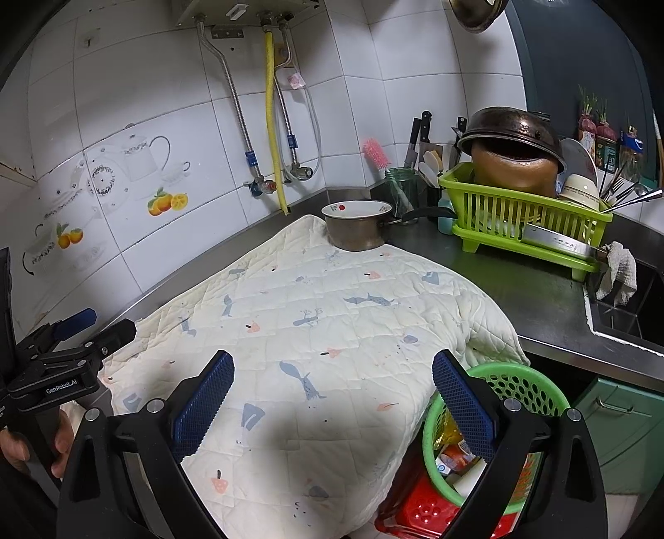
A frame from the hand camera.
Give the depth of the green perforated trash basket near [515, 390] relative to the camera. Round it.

About 36 cm.

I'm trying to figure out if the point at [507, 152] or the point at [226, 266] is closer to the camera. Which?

The point at [507, 152].

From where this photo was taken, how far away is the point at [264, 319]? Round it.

About 49 cm.

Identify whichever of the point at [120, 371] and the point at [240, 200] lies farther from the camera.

The point at [240, 200].

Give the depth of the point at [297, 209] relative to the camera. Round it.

About 73 cm.

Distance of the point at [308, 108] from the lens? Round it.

About 66 cm.

